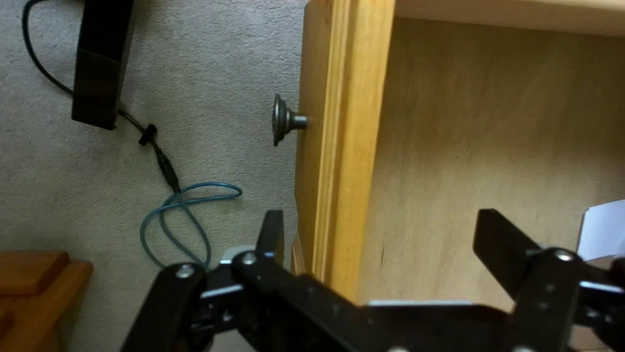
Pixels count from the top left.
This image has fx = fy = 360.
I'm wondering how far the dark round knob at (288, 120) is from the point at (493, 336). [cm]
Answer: 16.3 centimeters
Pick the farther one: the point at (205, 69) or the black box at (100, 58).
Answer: The point at (205, 69)
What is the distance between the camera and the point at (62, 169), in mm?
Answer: 804 millimeters
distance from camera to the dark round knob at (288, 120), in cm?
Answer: 21.8 centimeters
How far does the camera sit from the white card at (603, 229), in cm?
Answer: 34.3 centimeters
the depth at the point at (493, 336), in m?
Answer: 0.084 meters
